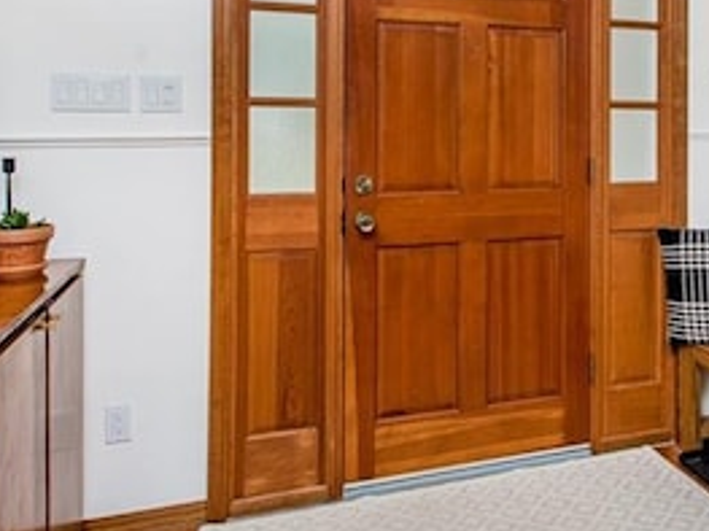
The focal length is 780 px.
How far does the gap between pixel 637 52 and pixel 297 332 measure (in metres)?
1.61

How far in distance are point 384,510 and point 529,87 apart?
150cm

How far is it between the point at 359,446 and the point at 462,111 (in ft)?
3.91

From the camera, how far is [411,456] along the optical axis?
9.48 feet

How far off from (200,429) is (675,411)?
1.68 meters

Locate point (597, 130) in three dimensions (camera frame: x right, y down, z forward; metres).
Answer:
(0.90, -0.50, 2.79)

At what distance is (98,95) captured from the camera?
2564 millimetres

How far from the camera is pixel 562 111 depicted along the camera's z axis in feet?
9.11

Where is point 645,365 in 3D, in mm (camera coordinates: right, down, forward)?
(1131, 398, 2960)

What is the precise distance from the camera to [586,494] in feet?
8.71

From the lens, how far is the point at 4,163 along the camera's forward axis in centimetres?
246

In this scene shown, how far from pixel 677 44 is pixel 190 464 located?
2.24m

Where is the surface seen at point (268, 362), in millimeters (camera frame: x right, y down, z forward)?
(-248, 299, 2767)

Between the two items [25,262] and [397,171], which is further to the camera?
[397,171]

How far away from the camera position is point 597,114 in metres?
2.78

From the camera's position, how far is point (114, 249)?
2.64 meters

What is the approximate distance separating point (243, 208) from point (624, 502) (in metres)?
1.57

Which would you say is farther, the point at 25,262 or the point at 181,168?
the point at 181,168

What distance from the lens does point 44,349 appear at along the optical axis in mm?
2071

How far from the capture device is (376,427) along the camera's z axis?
285 centimetres
